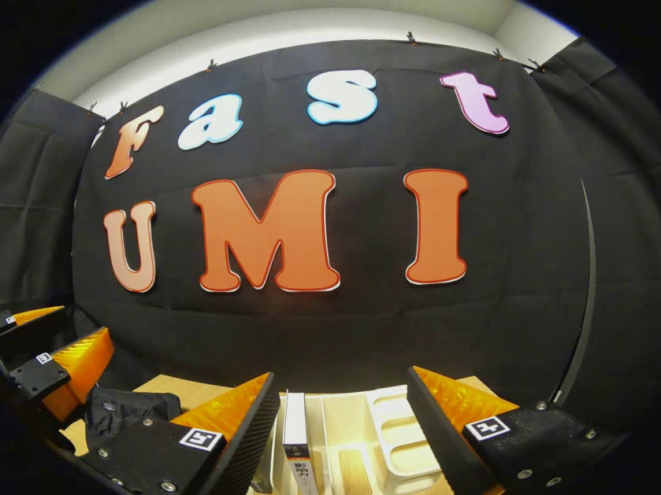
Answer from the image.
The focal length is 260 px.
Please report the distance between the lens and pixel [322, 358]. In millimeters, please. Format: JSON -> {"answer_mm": 608}
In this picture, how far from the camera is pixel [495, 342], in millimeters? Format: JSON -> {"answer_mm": 576}
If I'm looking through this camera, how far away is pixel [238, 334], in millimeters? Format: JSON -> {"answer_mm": 607}
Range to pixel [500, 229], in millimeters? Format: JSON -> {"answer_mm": 543}
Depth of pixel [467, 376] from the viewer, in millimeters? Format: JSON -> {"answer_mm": 602}
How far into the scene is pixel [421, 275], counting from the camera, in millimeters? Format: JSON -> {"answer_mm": 559}
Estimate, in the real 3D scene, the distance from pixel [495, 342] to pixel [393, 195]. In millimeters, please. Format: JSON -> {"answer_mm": 561}
